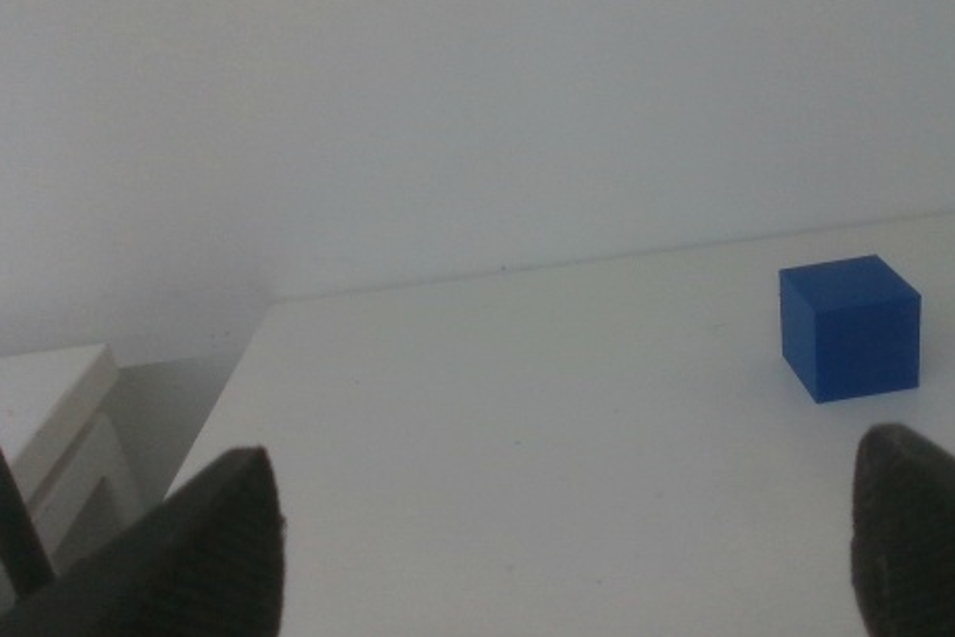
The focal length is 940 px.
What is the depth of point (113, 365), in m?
0.593
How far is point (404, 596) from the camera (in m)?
0.361
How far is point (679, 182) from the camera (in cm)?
61.1
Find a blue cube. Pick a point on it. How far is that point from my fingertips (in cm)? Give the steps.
Where the fingertips would meet: at (575, 509), depth ~ 11.9 cm
Blue cube: at (847, 298), depth ~ 42.7 cm
Ahead = object depth - fingertip depth = 42.7 - 11.9 = 30.8 cm
Right of the fingertips ~ 13.4 cm
Down from the fingertips ~ -1.5 cm
Distance = sqrt(ahead**2 + right**2 + down**2) = sqrt(30.8**2 + 13.4**2 + (-1.5)**2) = 33.6 cm
